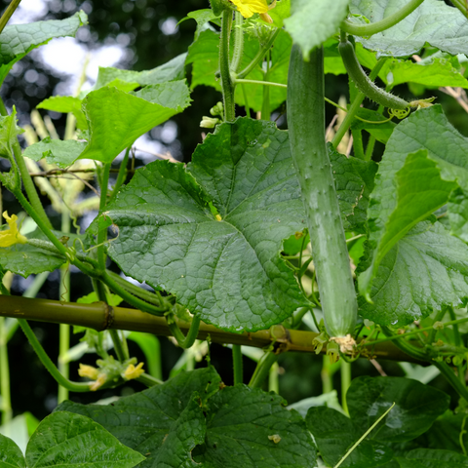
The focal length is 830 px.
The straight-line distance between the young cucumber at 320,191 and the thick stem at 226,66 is 159 mm.
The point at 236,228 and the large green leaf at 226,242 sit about 18 mm from each other.
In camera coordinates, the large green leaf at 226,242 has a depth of 620 mm.
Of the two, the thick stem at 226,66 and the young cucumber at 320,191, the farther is the thick stem.
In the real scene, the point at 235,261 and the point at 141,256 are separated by 69 mm, point to point.
